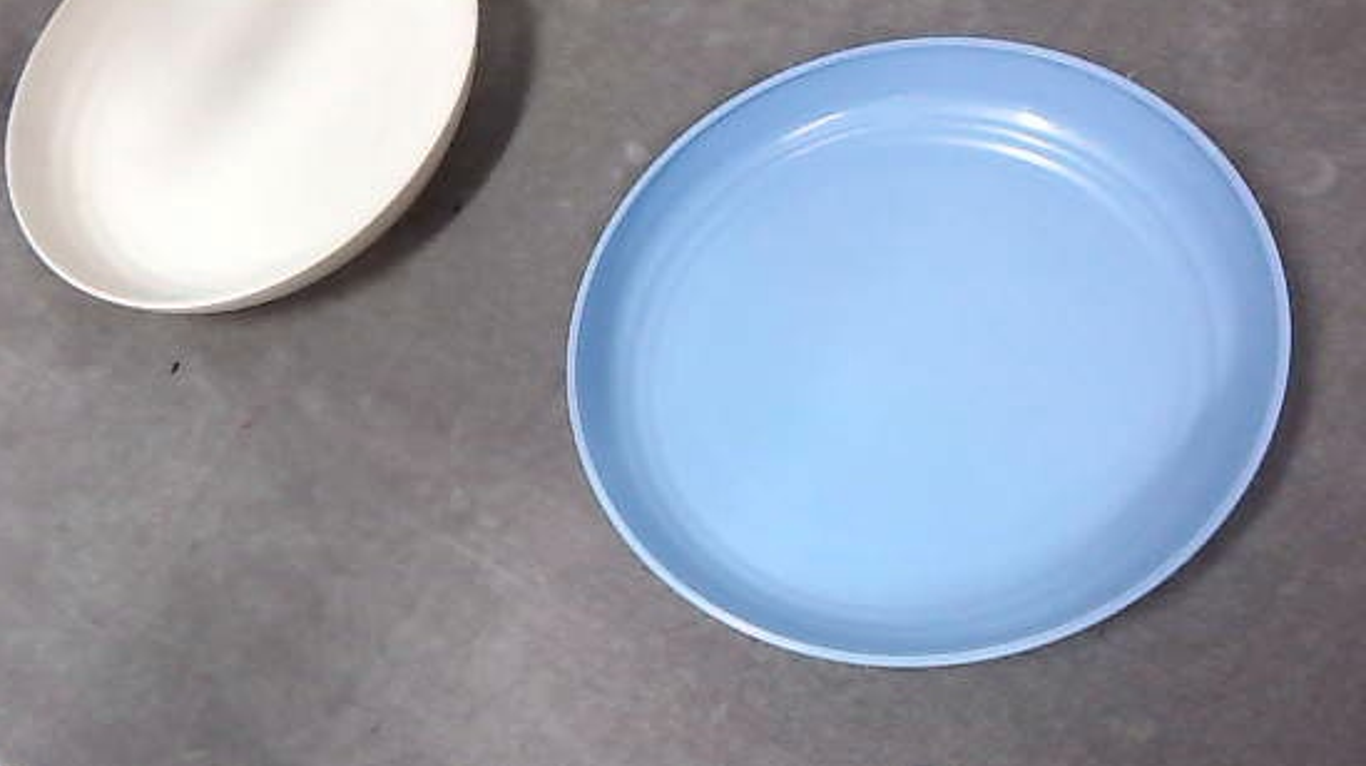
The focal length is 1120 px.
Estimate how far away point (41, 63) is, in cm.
45.8
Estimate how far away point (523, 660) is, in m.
0.351
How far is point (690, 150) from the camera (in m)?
0.364
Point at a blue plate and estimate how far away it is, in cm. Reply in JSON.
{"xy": [931, 349], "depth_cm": 34.4}
